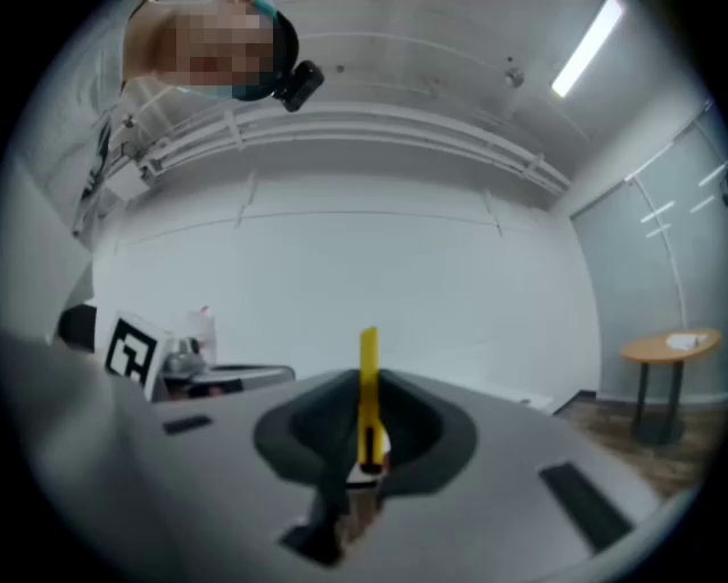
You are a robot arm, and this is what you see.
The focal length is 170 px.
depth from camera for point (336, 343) around 41.6 in
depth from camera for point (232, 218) around 47.8 in
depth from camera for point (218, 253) around 44.4 in
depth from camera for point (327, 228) around 49.4 in
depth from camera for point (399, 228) around 51.6 in
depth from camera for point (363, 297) around 45.2 in
